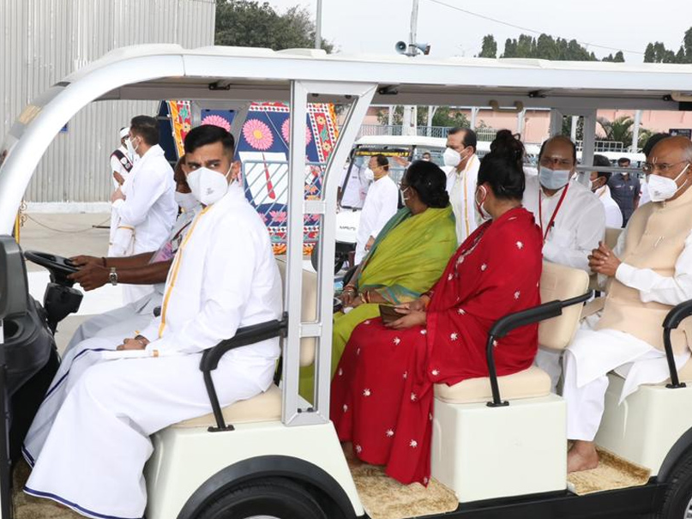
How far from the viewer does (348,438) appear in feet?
13.2

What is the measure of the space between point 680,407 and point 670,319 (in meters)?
0.38

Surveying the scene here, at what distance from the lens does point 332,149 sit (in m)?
3.27

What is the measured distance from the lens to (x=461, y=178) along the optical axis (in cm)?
756

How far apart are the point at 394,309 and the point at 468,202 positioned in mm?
3511

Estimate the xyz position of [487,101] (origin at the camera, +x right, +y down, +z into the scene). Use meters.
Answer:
(0.74, -0.82, 4.88)

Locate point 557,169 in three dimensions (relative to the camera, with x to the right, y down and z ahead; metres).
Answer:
(1.17, -0.50, 5.19)

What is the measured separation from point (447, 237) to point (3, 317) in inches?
97.5

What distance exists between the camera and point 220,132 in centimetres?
354

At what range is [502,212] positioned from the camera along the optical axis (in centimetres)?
399

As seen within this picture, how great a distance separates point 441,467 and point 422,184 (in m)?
1.55

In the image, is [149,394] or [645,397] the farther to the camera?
[645,397]

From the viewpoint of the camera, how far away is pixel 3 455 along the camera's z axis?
112 inches

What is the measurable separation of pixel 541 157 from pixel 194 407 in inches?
113

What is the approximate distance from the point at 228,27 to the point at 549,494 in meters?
48.2

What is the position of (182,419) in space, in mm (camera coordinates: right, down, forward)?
(-582, 567, 3215)

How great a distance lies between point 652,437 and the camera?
12.8 ft

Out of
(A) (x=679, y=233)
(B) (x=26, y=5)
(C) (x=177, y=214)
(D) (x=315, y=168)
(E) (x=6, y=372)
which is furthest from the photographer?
(B) (x=26, y=5)

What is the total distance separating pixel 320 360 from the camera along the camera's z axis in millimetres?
3335

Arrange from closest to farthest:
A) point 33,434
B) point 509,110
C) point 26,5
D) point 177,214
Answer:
point 33,434 < point 509,110 < point 177,214 < point 26,5

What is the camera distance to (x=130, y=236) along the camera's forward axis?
6870 millimetres

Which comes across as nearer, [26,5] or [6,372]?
[6,372]

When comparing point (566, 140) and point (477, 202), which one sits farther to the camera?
point (566, 140)
